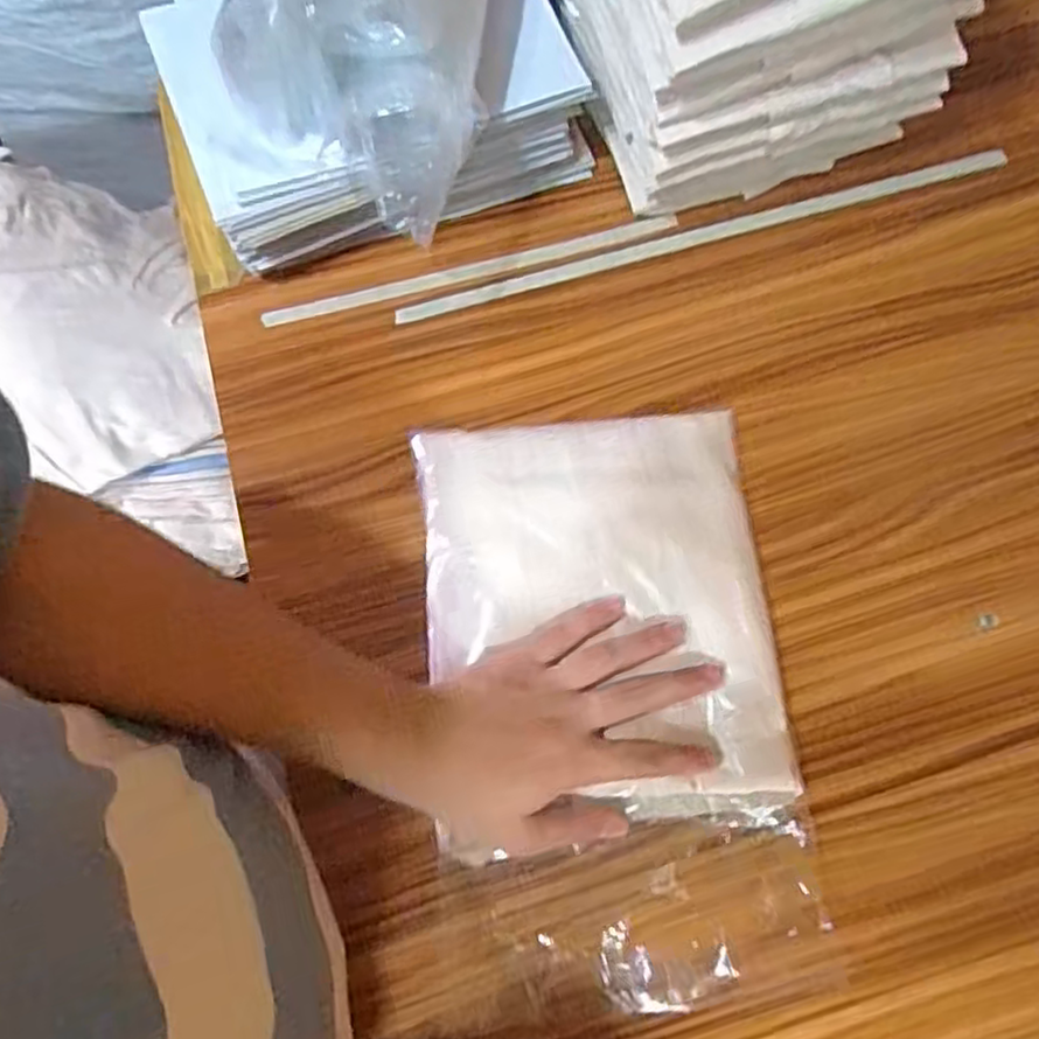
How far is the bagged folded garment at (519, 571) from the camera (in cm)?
48.5
